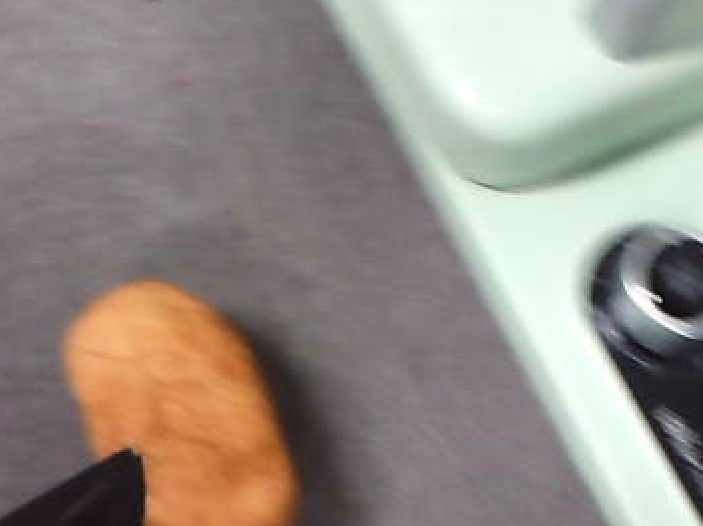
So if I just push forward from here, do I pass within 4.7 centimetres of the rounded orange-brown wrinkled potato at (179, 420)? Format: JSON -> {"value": false}
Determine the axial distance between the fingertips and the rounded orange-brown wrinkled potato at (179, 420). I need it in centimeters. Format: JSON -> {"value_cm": 11.6}
